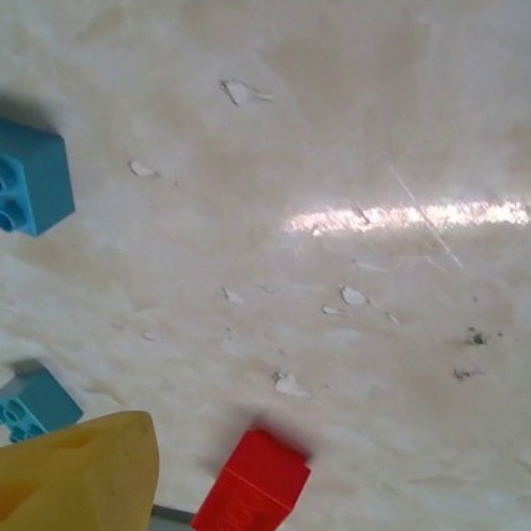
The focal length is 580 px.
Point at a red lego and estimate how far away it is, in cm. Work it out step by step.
Location: (253, 492)
Edge pixels: (221, 471), (288, 513)
Span in the image = √((288 - 221)² + (513 - 471)²) = 79 px
Actual span ≈ 3.1 cm
Depth = focal length × actual span / span in the image = 580 × 3.1 / 79 = 22.8 cm
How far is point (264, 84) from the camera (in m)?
0.16
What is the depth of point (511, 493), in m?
0.21
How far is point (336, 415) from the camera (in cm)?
22.1
